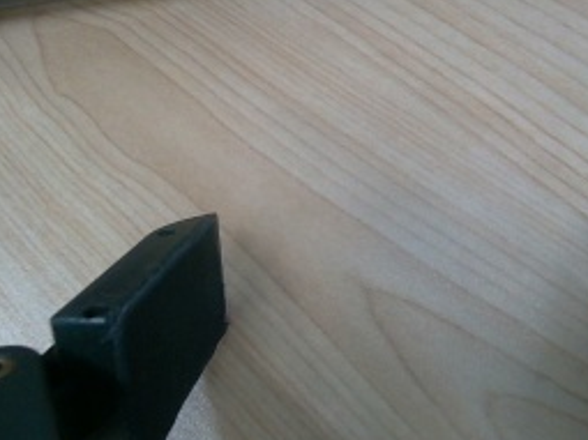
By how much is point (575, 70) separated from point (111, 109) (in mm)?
121

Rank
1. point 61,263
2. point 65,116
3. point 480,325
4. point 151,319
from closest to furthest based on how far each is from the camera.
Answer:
point 151,319 → point 480,325 → point 61,263 → point 65,116

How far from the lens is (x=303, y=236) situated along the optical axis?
111mm

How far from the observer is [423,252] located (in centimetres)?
10.5

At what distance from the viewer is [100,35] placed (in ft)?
0.494

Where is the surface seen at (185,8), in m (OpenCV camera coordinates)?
(-0.031, -0.062, 0.152)

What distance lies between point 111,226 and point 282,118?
0.155 ft

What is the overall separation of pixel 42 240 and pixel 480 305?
0.097 metres

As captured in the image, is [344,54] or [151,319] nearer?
[151,319]

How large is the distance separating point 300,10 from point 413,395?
0.110m

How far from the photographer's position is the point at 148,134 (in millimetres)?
131

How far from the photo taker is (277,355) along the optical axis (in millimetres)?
100

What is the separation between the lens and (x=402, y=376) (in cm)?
9.4

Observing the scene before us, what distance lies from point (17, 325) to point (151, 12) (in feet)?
0.306

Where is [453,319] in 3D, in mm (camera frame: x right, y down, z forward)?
(32, 20, 98)

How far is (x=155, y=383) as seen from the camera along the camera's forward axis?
0.070 metres

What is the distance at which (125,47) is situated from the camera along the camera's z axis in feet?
0.482

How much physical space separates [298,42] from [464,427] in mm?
106

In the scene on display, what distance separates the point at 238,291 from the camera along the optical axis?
10.7 centimetres

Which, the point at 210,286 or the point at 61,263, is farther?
the point at 61,263

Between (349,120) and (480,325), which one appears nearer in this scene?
(480,325)

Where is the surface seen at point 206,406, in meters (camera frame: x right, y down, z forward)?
(-0.016, 0.035, 0.097)

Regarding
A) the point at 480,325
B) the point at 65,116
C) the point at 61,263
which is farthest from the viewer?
the point at 65,116
